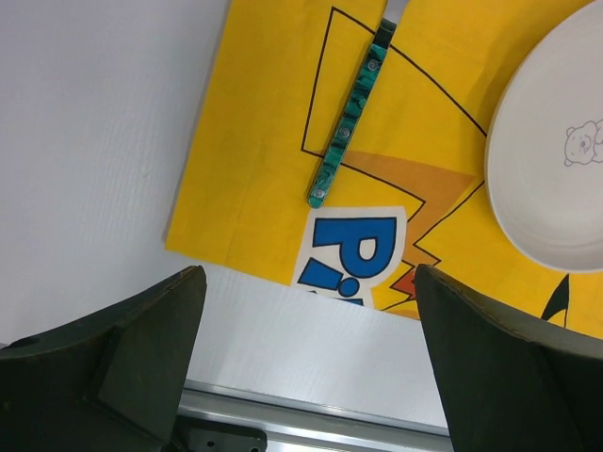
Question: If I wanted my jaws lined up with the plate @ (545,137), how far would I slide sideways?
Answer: 17.7 cm right

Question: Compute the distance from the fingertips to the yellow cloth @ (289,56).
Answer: 15.7 cm

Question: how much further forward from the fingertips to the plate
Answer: 14.8 cm

